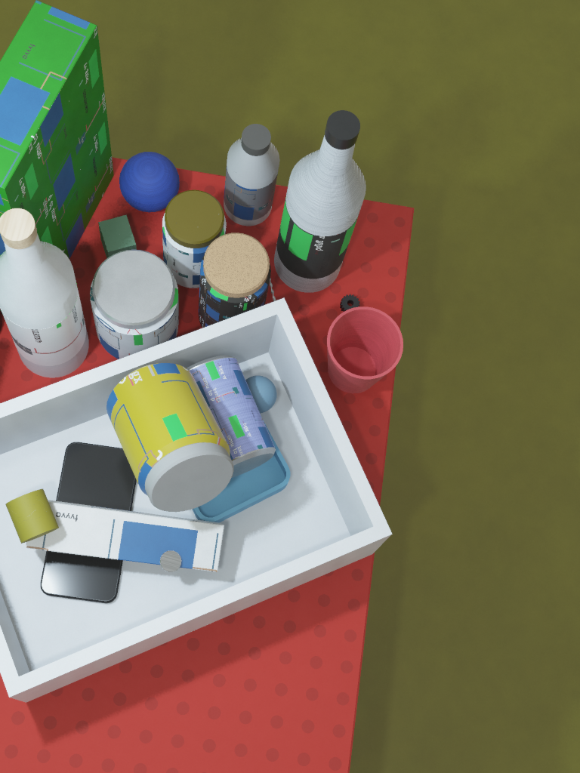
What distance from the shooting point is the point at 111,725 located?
114.0 centimetres

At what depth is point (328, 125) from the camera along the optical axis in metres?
1.021

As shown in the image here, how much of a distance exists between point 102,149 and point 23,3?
1048mm

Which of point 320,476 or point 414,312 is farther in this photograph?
point 414,312

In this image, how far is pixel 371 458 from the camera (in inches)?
49.06

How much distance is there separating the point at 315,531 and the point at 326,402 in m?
0.158

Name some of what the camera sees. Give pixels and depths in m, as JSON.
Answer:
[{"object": "box", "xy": [131, 536], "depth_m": 1.135}, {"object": "ball", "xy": [149, 181], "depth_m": 1.250}]

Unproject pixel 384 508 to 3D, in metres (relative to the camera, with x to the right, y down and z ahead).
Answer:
(0.156, 0.201, 1.903)

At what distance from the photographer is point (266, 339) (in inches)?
48.10

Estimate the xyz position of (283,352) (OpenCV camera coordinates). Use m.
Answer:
(-0.007, -0.036, 1.194)

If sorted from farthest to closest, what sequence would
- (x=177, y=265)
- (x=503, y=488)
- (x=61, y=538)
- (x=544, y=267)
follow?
(x=544, y=267), (x=503, y=488), (x=177, y=265), (x=61, y=538)

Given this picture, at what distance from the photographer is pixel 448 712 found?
181.4 cm

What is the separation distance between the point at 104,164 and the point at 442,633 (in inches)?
38.50

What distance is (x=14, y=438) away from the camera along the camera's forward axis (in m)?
1.178

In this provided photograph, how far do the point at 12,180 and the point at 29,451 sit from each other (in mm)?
328

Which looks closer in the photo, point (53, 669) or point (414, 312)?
point (53, 669)

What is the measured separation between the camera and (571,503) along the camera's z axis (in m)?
1.935

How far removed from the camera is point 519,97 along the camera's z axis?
216.3cm
